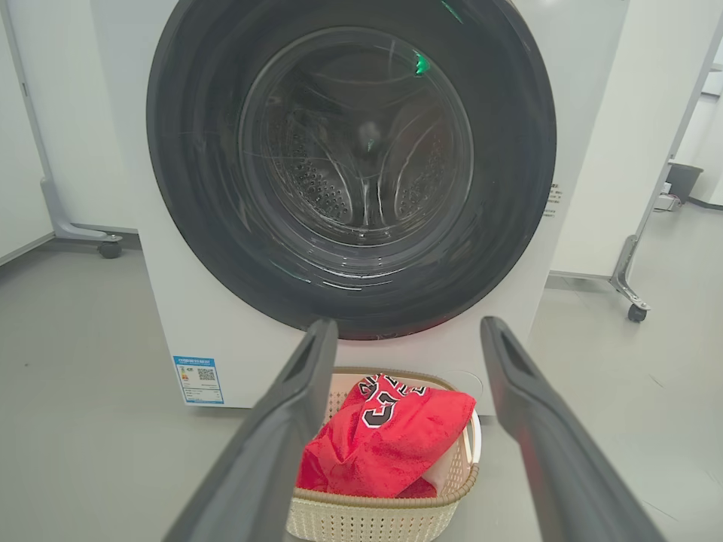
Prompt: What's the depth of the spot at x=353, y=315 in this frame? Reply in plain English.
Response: The range from the camera to the spot at x=353, y=315 is 53.6 cm.

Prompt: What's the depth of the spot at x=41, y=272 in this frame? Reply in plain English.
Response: The range from the camera to the spot at x=41, y=272 is 100.1 cm.

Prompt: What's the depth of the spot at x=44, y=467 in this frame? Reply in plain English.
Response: The range from the camera to the spot at x=44, y=467 is 51.6 cm.

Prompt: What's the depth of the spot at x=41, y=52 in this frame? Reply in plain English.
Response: The range from the camera to the spot at x=41, y=52 is 95.4 cm.

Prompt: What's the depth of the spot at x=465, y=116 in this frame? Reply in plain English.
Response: The range from the camera to the spot at x=465, y=116 is 44.8 cm.

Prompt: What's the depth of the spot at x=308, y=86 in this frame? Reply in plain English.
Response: The range from the camera to the spot at x=308, y=86 is 48.9 cm.

